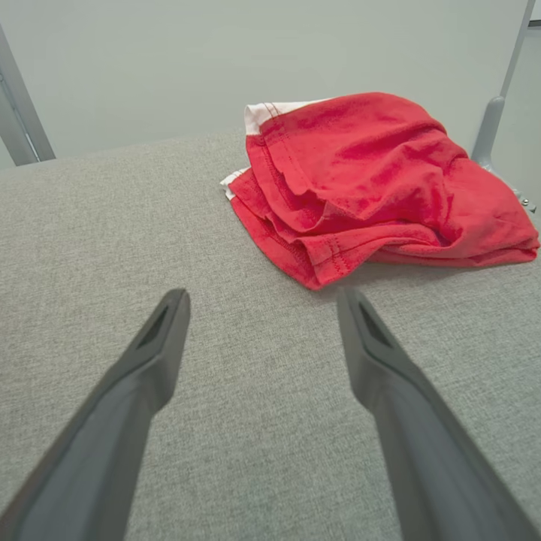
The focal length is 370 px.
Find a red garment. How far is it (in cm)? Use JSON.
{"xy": [361, 190], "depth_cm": 21.3}
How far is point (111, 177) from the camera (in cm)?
34.0
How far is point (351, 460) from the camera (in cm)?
15.4
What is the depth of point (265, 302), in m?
0.21
